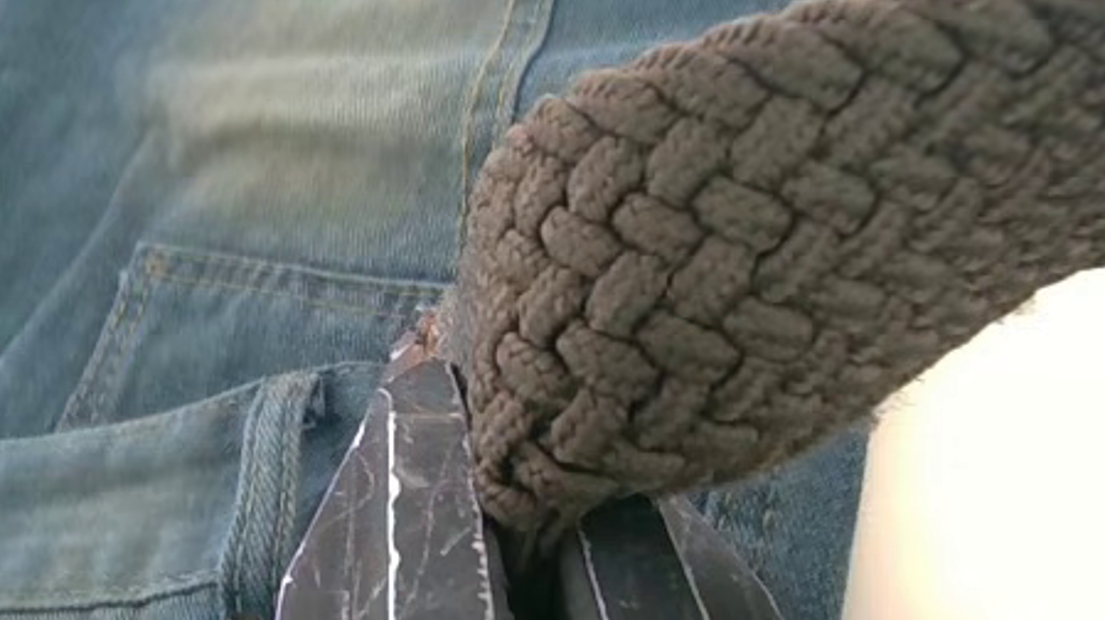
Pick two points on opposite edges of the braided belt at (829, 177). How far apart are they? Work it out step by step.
Physical size ≈ 2.8 cm
Edge pixels: (779, 10), (894, 389)
Size in pixels = √((894 − 779)² + (389 − 10)²) = 396 px
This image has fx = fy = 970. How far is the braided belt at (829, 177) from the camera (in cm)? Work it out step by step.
Distance = focal length × physical size / size in pixels = 970 × 2.8 / 396 = 6.9 cm
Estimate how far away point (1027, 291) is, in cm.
7.0
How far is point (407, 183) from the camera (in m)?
0.22
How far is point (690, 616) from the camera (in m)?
0.06
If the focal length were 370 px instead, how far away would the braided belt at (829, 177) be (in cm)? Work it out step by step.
Distance = focal length × physical size / size in pixels = 370 × 2.8 / 396 = 2.6 cm
